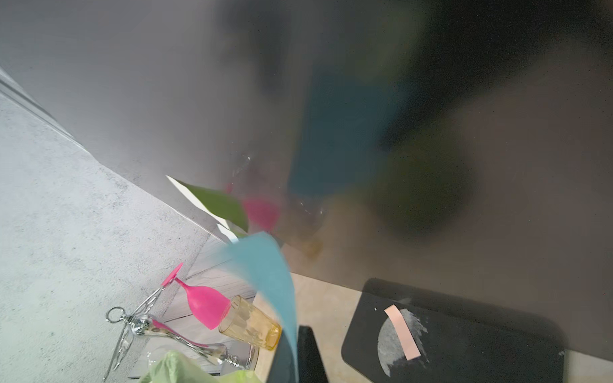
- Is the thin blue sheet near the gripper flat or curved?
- The blue sheet is curved.
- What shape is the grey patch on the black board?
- roughly round
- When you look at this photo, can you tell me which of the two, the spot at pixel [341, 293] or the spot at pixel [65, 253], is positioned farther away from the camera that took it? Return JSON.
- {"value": "spot at pixel [65, 253]"}
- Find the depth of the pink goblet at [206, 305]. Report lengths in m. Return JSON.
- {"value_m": 0.535}
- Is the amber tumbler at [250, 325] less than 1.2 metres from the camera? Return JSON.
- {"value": true}
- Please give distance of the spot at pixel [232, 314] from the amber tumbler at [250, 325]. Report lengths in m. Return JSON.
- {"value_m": 0.047}
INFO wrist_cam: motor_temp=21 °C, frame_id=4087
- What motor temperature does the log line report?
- 21 °C
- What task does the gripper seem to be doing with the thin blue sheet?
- placing it on a shiny panel
